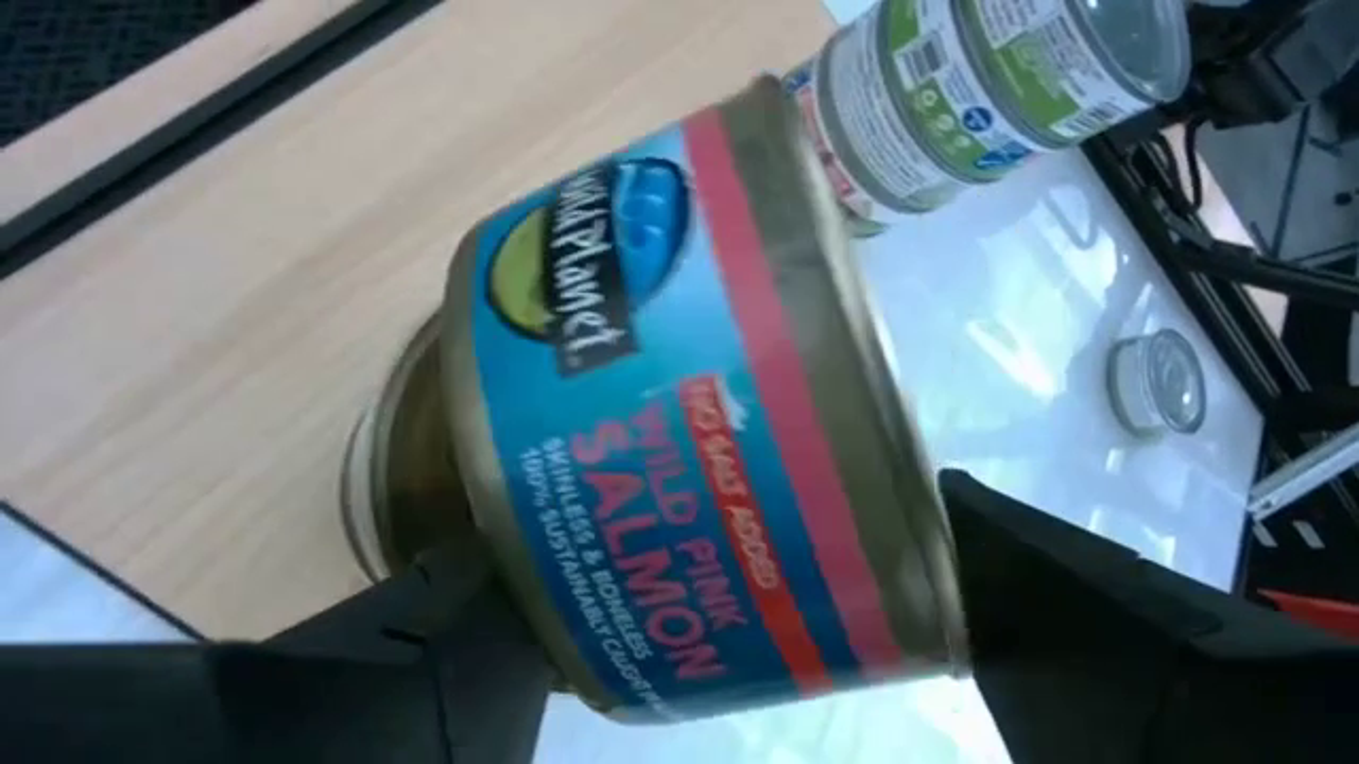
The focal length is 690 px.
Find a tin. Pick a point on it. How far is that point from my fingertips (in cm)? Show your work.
Where the fingertips would meet: pixel (749, 509), depth ≈ 11.0 cm
Tin: pixel (695, 470), depth ≈ 6.9 cm
Forward = object depth - fingertip depth = 6.9 - 11.0 = -4.1 cm
Right of the fingertips ≈ -0.9 cm
Down from the fingertips ≈ -1.1 cm
Total distance = √(forward² + right² + down²) = √((-4.1)² + (-0.9)² + (-1.1)²) = 4.3 cm
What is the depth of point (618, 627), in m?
0.077
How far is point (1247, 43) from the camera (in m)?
0.491
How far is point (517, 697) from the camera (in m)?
0.079
